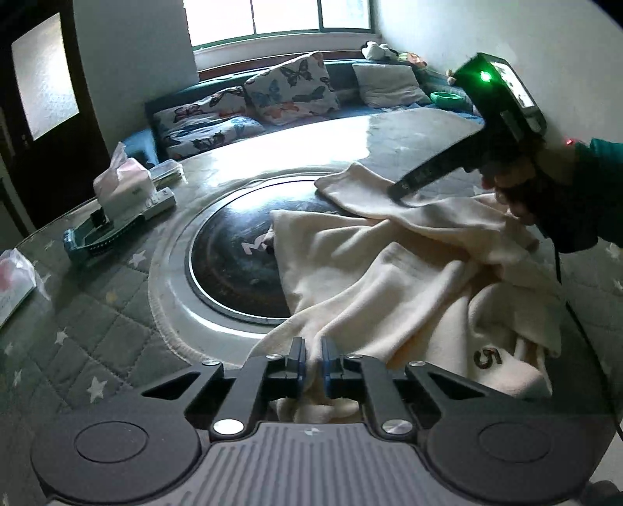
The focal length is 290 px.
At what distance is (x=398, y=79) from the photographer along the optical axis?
1.923 m

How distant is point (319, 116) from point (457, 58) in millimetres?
1473

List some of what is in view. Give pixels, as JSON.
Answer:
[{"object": "cream fleece garment", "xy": [389, 280]}]

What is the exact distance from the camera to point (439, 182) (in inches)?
14.06

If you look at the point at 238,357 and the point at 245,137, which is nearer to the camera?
the point at 238,357

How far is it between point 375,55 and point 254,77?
114.3 cm

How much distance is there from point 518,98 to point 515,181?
7.3 cm

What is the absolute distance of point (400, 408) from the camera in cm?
6.6

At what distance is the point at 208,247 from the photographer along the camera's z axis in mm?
297

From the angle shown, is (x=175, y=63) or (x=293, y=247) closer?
(x=293, y=247)

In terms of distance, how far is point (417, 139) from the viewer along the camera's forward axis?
48.0cm

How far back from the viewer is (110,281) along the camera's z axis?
268 millimetres

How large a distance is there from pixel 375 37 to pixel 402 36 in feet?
1.206

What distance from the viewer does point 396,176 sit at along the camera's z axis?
1.227 feet

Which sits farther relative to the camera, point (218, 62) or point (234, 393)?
point (218, 62)

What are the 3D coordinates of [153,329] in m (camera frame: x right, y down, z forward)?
(-0.137, 0.048, 0.218)

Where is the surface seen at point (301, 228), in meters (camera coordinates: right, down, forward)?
(-0.010, -0.042, 0.270)

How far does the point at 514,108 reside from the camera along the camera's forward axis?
153 millimetres
